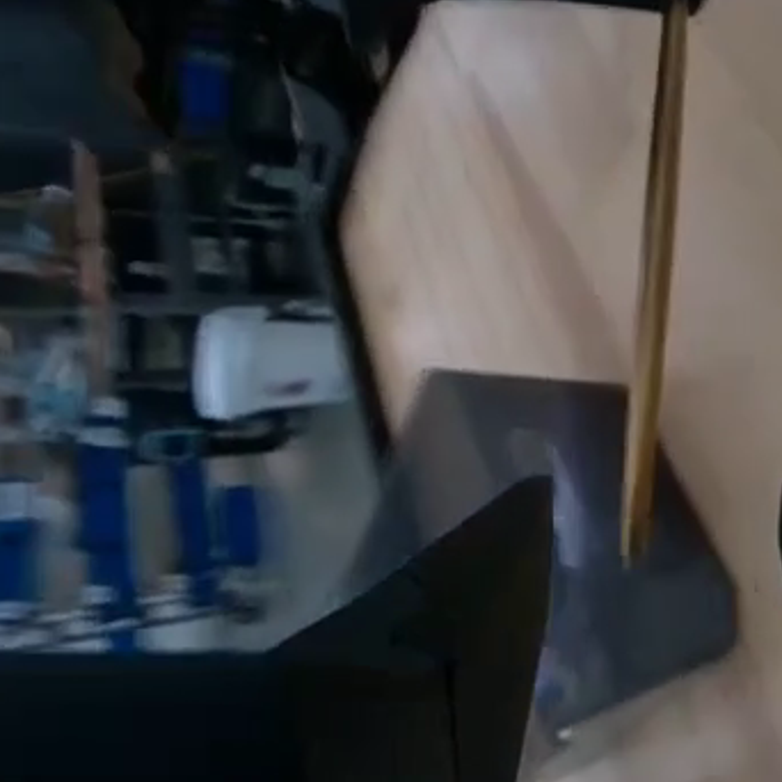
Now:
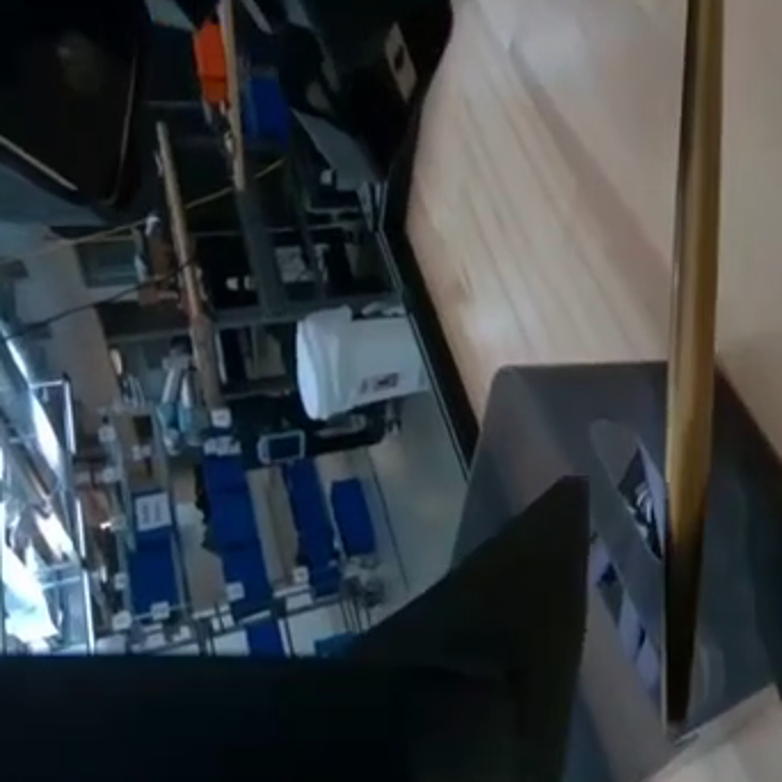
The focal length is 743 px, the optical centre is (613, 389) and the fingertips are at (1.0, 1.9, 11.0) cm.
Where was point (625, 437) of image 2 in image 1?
[542, 447]
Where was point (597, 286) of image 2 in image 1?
[527, 306]
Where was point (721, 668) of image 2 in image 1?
[609, 669]
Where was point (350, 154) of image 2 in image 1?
[328, 139]
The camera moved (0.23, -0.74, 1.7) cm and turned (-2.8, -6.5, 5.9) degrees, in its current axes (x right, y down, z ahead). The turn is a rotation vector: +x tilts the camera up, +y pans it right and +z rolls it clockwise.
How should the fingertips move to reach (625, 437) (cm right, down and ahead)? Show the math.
Match in image 1: (542, 447)
Lens distortion: small
With the camera's turn undone = (542, 447) rotated by (2.8, 6.5, -5.9) degrees = (631, 413)
Shift in y = 413 - 437 = -24 px
Pixels from centre = 413 - 389 = 24 px
Depth = (focal length * move down - pixels from centre * move ahead) / shift = (743 * (-0.74) - 24 * 1.7) / (-24) = (-549.82 - 40.8) / (-24) = -590.62 / (-24) = 24.6 cm
Right of the camera = (x - centre x) * depth / focal length = (625 - 613) * 24.6 / 743 = 0.4 cm
Down from the camera = (y - centre y) * depth / focal length = (437 - 389) * 24.6 / 743 = 1.6 cm
Offset = (right, down, depth) - fingertips = (0.4, 1.6, 24.6) - (1.0, 1.9, 11.0) = (-0.6, -0.3, 13.6) cm
Would the fingertips close on that exact spot? no
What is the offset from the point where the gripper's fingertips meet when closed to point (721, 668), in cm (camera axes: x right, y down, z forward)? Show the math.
Match in image 1: (609, 669)
Lens distortion: small
With the camera's turn undone = (609, 669) rotated by (2.8, 6.5, -5.9) degrees = (720, 625)
Shift in y = 625 - 668 = -43 px
Pixels from centre = 625 - 389 = 236 px
Depth = (focal length * move down - pixels from centre * move ahead) / shift = (743 * (-0.74) - 236 * 1.7) / (-43) = (-549.82 - 401.2) / (-43) = -951.02 / (-43) = 22.1 cm
Right of the camera = (x - centre x) * depth / focal length = (721 - 613) * 22.1 / 743 = 3.2 cm
Down from the camera = (y - centre y) * depth / focal length = (668 - 389) * 22.1 / 743 = 8.3 cm
Offset = (right, down, depth) - fingertips = (3.2, 8.3, 22.1) - (1.0, 1.9, 11.0) = (2.2, 6.4, 11.1) cm
Would the fingertips close on that exact spot? no
